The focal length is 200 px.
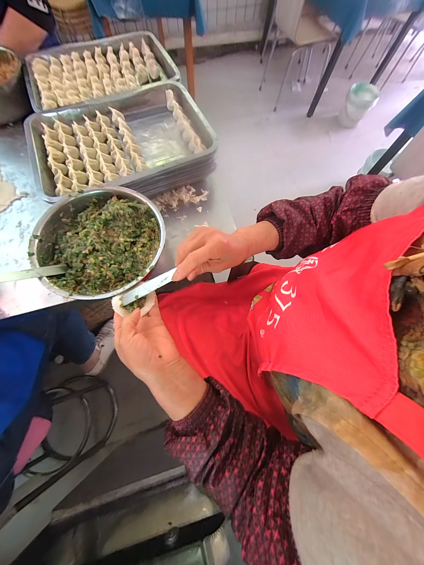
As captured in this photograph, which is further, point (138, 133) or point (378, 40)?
point (378, 40)

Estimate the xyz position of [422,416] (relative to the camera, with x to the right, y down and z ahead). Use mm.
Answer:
(128, 81, 121)

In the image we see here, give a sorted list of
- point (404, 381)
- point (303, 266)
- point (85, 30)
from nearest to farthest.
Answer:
point (404, 381) < point (303, 266) < point (85, 30)

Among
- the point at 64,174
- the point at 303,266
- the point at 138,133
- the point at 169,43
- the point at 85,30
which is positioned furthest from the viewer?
the point at 169,43

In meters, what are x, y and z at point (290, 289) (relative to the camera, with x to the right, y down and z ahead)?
(0.113, 0.010, 0.287)

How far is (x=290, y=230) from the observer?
33.4 centimetres

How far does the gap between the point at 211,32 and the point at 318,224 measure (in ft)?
8.156

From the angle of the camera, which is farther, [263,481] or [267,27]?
[267,27]

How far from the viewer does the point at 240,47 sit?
5.607 ft

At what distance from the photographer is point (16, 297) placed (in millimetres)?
438

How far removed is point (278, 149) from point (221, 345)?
194.8 cm

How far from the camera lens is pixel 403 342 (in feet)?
0.480

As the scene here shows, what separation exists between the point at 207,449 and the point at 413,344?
0.219 metres

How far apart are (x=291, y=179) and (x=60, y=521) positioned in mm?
2324

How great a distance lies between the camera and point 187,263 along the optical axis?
0.889 ft

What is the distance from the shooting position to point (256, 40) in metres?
1.690

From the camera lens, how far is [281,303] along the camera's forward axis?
0.271m

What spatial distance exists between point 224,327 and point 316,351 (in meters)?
0.292

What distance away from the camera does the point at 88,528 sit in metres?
0.465

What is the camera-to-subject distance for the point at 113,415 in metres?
1.048

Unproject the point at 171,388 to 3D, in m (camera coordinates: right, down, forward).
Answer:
(-0.051, 0.134, 0.250)

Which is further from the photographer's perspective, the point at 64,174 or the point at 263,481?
the point at 64,174

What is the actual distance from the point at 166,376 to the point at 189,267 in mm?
144
